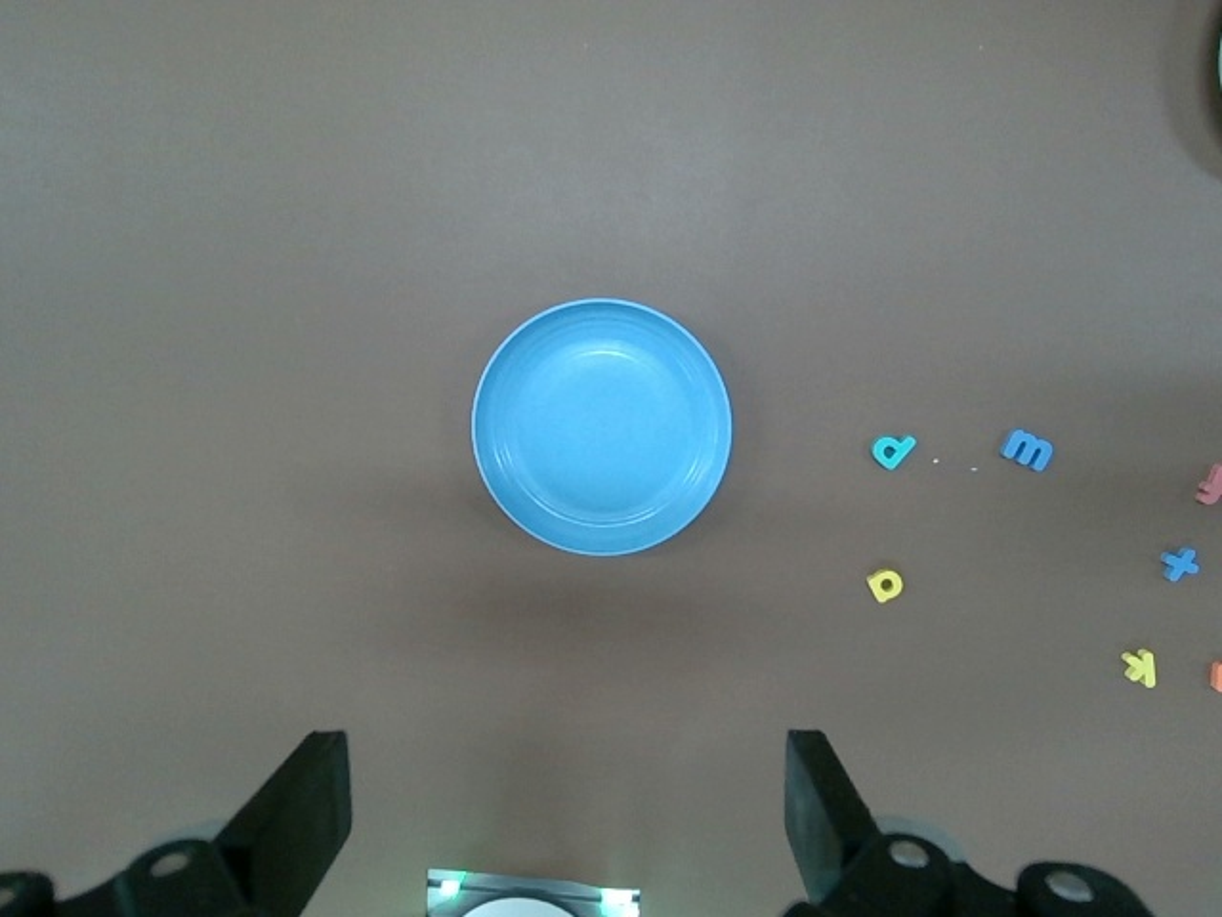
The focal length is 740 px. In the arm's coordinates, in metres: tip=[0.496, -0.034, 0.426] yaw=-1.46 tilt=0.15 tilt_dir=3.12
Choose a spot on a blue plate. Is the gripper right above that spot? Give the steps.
Blue plate: at (600, 419)
Spot straight below the gripper: (613, 420)
Error right in the image: about -0.010 m
Error up in the image: about 0.002 m
Image right, in the arm's axes = (cos(yaw), sin(yaw)) = (cos(-1.46), sin(-1.46)) = (0.111, -0.994)
Image up, in the arm's axes = (-sin(yaw), cos(yaw)) = (0.994, 0.111)
Move = error right * image right + error up * image up = -0.010 * (0.111, -0.994) + 0.002 * (0.994, 0.111) = (0.001, 0.010) m
Target = tip + move = (0.496, -0.034) + (0.001, 0.010) = (0.497, -0.024) m
Length of the move = sqrt(0.001^2 + 0.010^2) = 0.010 m
Lined up (within 0.02 m)? 0.010 < 0.02, so yes
